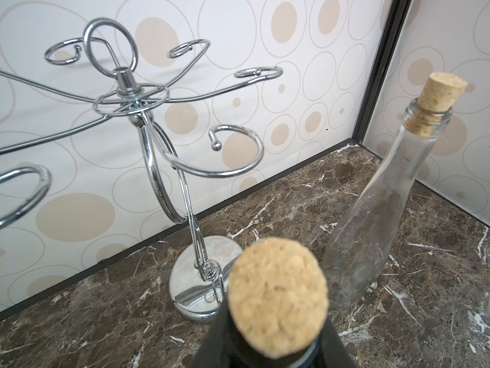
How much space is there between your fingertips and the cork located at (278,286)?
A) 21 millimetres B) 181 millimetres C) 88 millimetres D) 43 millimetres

D) 43 millimetres

